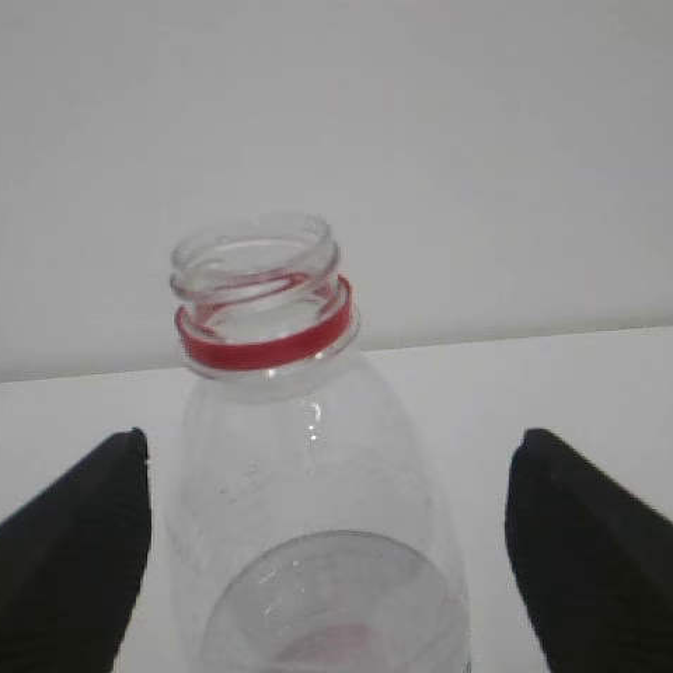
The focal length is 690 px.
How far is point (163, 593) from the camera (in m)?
0.33
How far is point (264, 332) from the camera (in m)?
0.50
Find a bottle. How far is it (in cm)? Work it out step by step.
Position in the image: (300, 464)
Endpoints: (178, 454), (416, 440)
Apparent size = sqrt((416 - 178)^2 + (454 - 440)^2) = 238 px
Actual size: about 14.5 cm
Distance = focal length * actual size / apparent size = 690 * 14.5 / 238 = 42.0 cm
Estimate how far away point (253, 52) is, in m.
0.42
